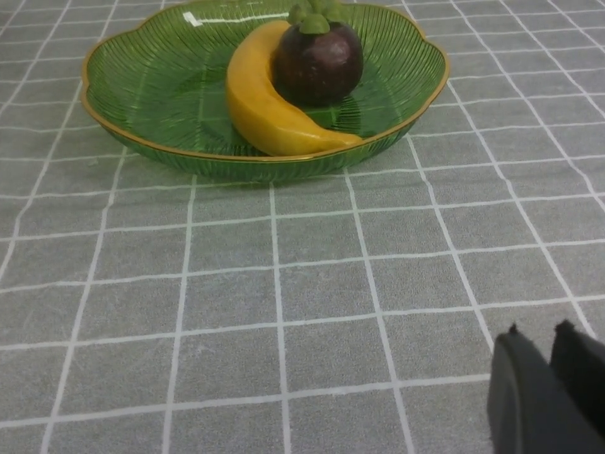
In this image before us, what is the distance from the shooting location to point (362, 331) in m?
0.273

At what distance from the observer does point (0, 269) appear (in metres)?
0.316

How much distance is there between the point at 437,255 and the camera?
310mm

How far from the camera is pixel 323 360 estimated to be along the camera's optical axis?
261mm

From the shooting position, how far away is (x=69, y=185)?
0.372 m

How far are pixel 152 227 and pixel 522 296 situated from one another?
207mm

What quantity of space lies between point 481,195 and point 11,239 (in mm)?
277

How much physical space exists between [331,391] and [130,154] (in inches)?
9.11

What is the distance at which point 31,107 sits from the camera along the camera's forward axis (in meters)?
0.450

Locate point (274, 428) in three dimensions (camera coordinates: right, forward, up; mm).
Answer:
(-12, 237, -84)

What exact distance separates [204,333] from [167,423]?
0.156ft

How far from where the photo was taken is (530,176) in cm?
36.0

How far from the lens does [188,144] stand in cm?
39.9

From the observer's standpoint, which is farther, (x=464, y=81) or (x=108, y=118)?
(x=464, y=81)

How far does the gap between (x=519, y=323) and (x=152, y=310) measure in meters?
0.180

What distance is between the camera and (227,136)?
40.7 centimetres

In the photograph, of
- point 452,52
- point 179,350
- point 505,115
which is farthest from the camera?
point 452,52

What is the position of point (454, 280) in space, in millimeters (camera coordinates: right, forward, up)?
(79, 294, -28)

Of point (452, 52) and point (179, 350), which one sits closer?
point (179, 350)

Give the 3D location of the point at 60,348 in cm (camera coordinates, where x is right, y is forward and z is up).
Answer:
(-11.4, 27.3, -5.7)

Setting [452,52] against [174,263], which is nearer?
[174,263]

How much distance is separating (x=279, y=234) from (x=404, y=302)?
0.085 metres

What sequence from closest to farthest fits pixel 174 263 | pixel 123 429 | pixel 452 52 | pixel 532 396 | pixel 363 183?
pixel 532 396, pixel 123 429, pixel 174 263, pixel 363 183, pixel 452 52
